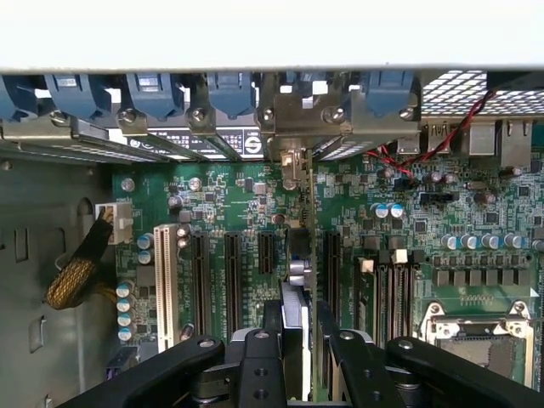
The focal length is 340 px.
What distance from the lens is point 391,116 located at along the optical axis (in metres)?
0.097

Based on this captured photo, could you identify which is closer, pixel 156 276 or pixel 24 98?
pixel 24 98

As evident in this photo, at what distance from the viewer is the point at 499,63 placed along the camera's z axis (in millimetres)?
56

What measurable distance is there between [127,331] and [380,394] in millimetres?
177

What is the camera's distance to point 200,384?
9.3 centimetres

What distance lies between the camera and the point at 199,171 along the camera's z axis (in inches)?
8.17

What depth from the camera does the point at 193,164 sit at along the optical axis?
207mm

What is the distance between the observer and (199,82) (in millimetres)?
93

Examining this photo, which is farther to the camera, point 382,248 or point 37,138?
point 382,248

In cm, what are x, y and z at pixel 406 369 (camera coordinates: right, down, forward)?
(3.9, 4.7, 9.6)

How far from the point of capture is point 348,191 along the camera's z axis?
20.9 cm

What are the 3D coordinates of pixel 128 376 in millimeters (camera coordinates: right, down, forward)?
(-36, 42, 83)

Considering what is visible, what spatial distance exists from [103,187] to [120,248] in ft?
0.131

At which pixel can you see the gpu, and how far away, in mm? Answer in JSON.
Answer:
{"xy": [295, 314], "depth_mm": 130}

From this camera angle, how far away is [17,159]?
0.137 m

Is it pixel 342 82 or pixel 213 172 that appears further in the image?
pixel 213 172

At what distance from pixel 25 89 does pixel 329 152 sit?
0.108 m

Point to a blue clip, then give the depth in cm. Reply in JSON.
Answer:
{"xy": [224, 89], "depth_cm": 8.3}

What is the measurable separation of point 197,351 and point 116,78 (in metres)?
0.079
